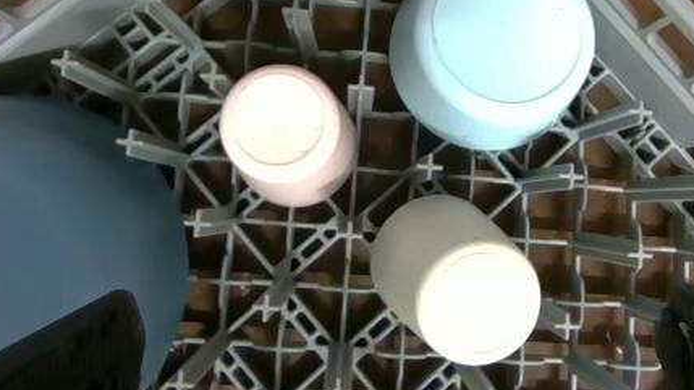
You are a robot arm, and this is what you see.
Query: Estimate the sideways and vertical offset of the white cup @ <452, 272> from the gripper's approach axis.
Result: 2.5 centimetres to the right and 7.4 centimetres down.
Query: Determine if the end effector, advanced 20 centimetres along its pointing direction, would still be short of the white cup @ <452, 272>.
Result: Nope.
